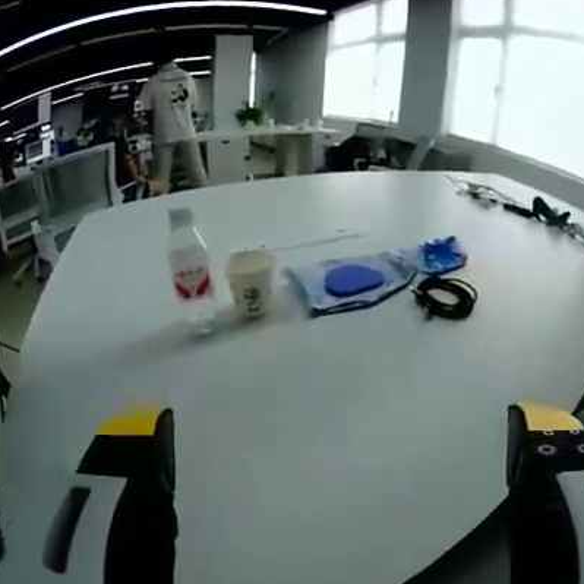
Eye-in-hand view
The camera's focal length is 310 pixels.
1. Because of the bottle at (189, 268), which side of the frame is the safe lane, left or right?
A. right B. left
A
2. From which side should air be blown at the bottle at (189, 268) to move it toward the photo's middle, left or right?
A. right B. left
B
